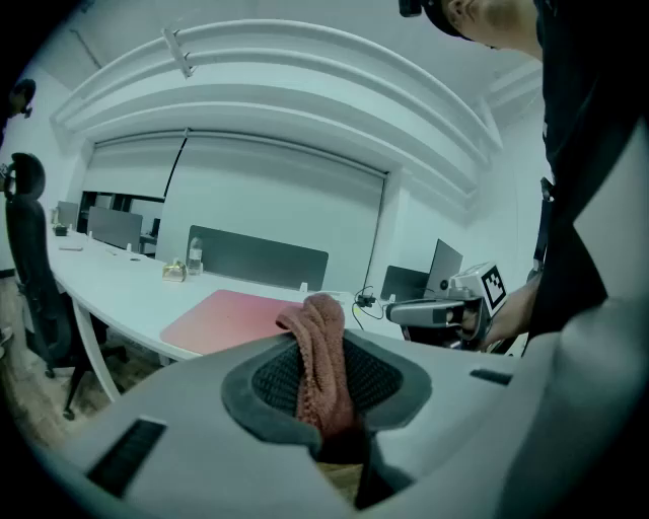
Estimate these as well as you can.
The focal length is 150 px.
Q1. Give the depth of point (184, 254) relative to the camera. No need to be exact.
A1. 35 in

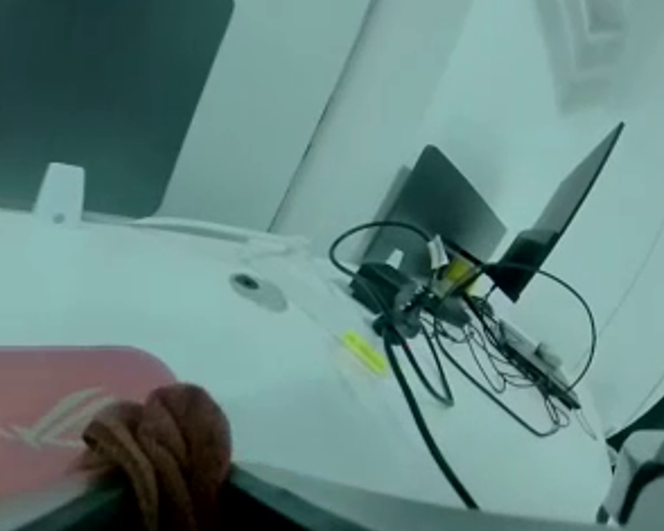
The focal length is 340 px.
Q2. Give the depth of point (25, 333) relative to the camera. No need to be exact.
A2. 5 in

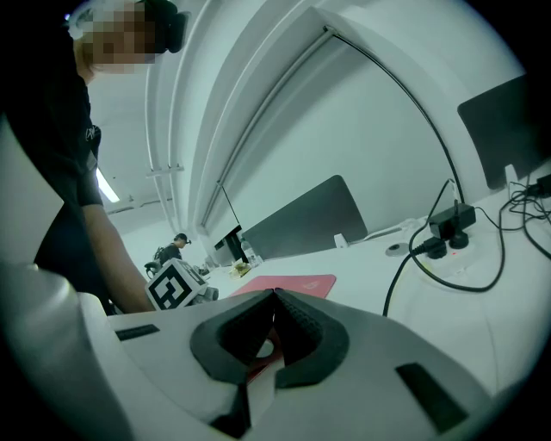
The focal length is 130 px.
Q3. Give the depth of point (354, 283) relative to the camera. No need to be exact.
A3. 10 in

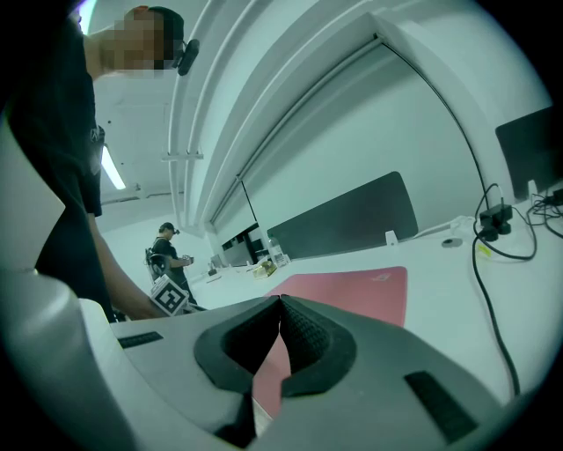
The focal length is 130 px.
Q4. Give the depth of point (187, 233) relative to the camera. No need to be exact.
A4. 113 in

